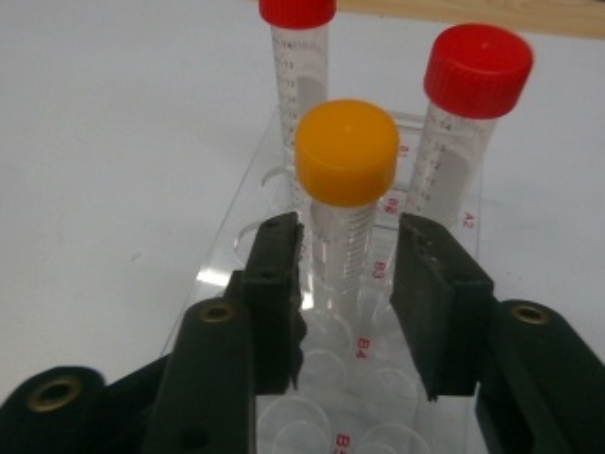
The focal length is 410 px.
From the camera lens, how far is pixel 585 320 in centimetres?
17.8

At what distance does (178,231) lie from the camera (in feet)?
0.704

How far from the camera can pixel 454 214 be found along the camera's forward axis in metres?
0.101

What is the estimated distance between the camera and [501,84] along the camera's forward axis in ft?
0.263

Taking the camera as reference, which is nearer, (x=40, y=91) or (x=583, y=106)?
(x=583, y=106)

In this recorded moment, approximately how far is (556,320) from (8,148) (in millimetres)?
300

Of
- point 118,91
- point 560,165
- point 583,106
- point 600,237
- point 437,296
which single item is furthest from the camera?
point 118,91

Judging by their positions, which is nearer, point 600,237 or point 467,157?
point 467,157

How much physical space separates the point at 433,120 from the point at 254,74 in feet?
0.708

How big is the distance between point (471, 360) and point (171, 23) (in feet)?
1.111

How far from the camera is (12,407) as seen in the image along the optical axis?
0.054m

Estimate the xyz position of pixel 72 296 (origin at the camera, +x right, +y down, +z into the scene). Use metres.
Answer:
(-0.110, 0.033, 0.197)

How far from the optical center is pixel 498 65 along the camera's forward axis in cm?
8.0

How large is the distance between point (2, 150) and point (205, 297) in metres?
0.173

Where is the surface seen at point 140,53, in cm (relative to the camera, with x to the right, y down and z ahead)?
(-11.9, -12.8, 30.3)

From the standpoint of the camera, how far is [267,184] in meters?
0.229

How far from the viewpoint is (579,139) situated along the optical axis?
0.237 m
